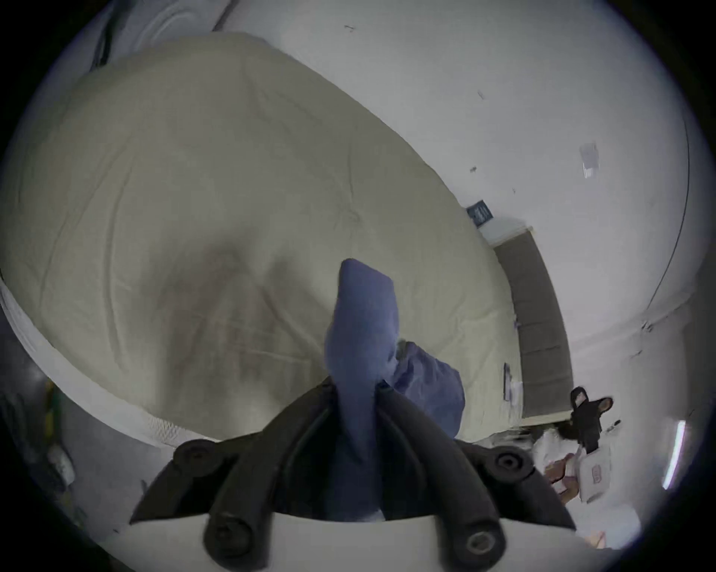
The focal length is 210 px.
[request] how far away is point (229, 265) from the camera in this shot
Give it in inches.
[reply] It's 8.0in away.
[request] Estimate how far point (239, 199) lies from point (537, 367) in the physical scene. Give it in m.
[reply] About 1.246m apart.
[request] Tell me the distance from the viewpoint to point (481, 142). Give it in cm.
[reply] It's about 80.2cm away.
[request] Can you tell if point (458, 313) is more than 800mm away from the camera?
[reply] No.
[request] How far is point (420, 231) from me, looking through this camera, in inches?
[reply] Estimated at 20.5in.
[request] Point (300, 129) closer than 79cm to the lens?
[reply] Yes.
